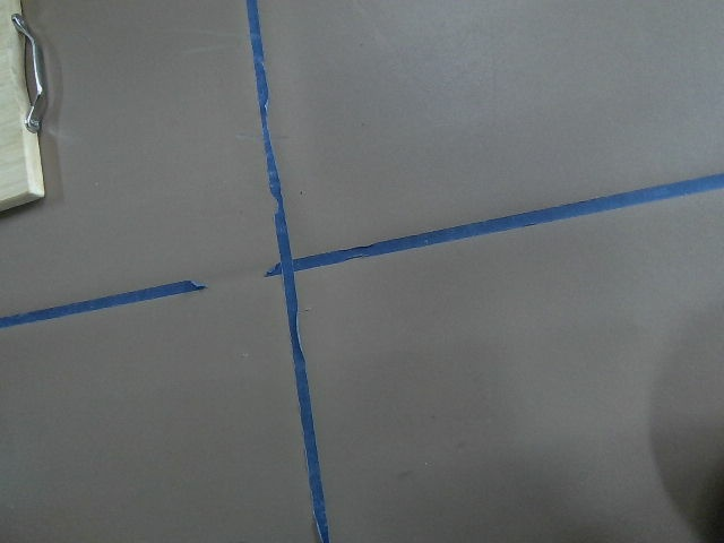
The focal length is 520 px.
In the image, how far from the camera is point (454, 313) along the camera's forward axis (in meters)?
0.392

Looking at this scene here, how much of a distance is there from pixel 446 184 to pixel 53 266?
357 millimetres

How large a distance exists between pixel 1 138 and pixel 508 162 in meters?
0.451

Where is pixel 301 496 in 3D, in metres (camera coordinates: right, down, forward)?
(-0.048, 0.175, 0.405)

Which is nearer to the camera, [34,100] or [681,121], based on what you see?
[681,121]

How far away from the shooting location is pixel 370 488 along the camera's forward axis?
394 mm

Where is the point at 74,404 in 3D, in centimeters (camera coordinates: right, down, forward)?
(-25.3, 11.8, 45.7)

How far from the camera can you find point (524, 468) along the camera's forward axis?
37.2 centimetres

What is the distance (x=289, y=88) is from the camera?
437 mm

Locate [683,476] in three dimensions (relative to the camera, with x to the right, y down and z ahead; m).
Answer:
(0.214, 0.139, 0.349)

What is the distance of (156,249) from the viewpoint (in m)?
0.451

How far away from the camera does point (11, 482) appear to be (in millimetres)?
464

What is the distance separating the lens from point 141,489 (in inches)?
17.15

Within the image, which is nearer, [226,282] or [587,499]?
[587,499]

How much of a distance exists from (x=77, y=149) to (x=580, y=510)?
51.0cm

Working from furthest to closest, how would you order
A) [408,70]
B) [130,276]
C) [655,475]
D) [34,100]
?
[34,100]
[130,276]
[408,70]
[655,475]

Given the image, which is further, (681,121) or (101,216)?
(101,216)

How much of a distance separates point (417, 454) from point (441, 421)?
0.030 meters

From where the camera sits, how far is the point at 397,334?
0.400 metres

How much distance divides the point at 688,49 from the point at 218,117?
36.5 cm

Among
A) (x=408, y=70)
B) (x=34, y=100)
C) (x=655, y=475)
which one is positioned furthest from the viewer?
(x=34, y=100)

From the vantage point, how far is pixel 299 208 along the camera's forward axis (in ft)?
1.396

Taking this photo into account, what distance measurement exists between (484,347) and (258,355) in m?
0.178
